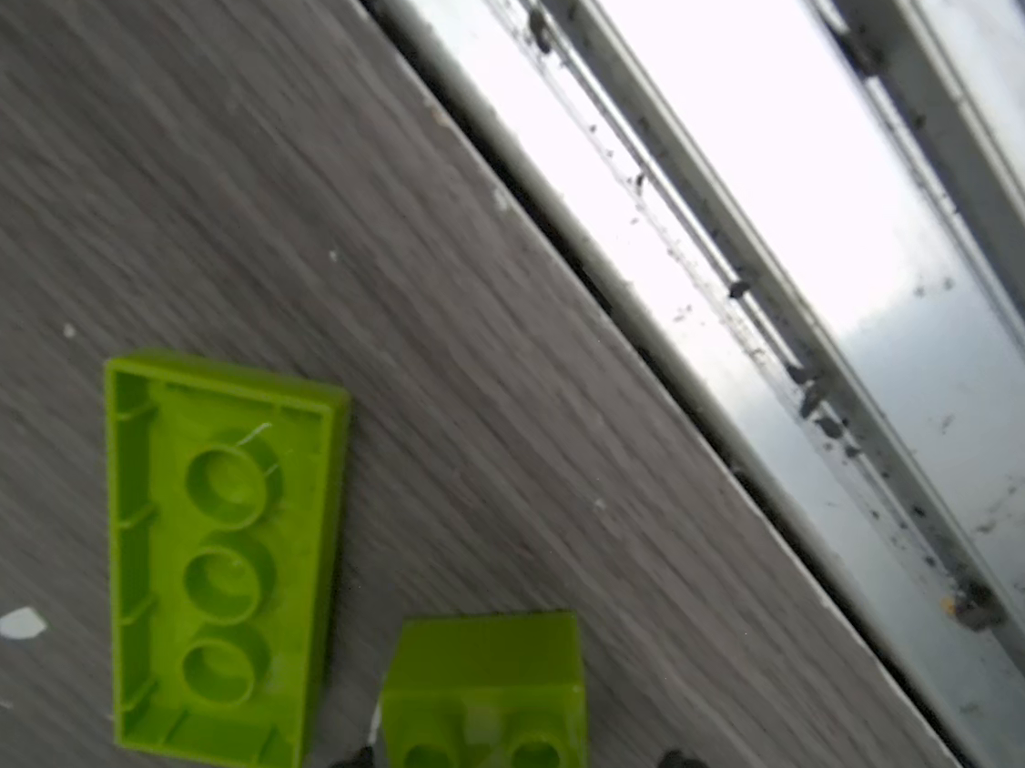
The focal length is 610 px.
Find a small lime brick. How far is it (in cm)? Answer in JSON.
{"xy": [487, 742], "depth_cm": 9.4}
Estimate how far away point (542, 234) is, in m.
0.091
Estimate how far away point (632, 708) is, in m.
0.114
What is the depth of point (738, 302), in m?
0.093
